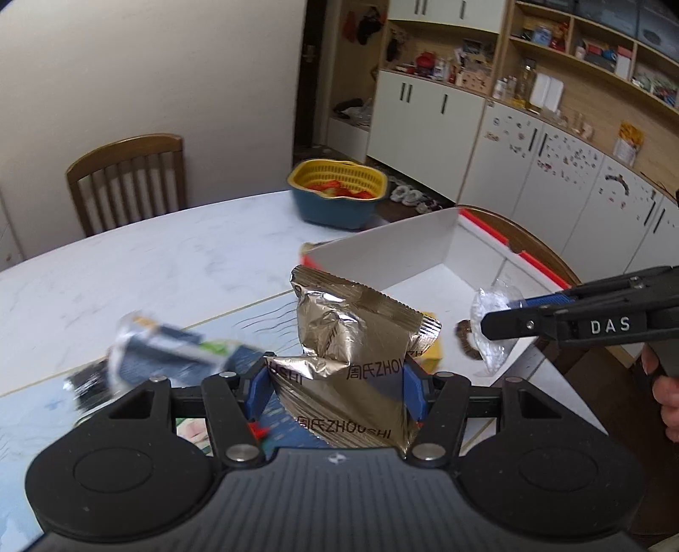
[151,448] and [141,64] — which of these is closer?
[151,448]

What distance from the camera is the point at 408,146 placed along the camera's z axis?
2.251 m

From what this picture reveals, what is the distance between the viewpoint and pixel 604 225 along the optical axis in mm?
1259

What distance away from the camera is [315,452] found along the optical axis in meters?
0.060

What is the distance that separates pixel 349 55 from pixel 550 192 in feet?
7.467

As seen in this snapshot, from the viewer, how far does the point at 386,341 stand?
0.436 ft

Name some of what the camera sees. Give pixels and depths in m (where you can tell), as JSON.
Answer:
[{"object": "blue mat", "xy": [25, 420]}, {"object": "gold foil packet", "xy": [356, 339], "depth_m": 0.131}, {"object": "table", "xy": [140, 276], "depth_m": 0.415}]

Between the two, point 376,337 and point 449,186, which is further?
point 449,186

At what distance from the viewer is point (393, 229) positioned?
1.269 feet

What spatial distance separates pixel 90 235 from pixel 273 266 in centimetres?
92.8

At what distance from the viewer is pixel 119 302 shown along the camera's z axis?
0.371 m

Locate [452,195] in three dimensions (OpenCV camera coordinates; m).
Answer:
(0.830, -0.624, 2.102)

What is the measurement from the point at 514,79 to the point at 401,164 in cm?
114.6

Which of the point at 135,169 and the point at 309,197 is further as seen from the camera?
the point at 135,169

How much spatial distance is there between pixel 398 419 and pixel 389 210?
229.7cm

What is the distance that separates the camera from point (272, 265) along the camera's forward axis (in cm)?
47.1

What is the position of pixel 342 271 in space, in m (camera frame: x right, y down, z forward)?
(0.007, -0.013, 0.370)

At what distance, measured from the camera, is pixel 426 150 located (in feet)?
6.983
